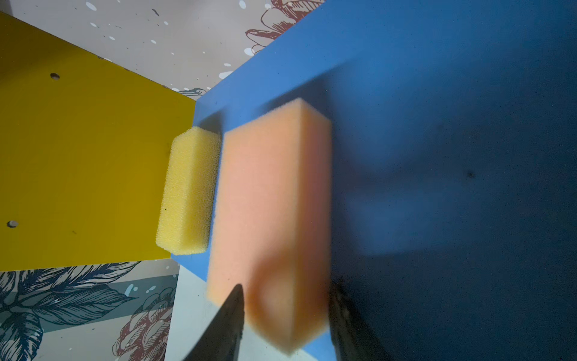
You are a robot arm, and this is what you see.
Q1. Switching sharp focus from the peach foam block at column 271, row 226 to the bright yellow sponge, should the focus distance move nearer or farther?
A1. farther

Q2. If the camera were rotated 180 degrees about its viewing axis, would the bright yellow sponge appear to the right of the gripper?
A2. yes

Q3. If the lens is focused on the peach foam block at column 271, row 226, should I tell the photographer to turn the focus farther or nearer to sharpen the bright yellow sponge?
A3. farther

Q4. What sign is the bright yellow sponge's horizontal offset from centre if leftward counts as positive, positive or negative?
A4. positive

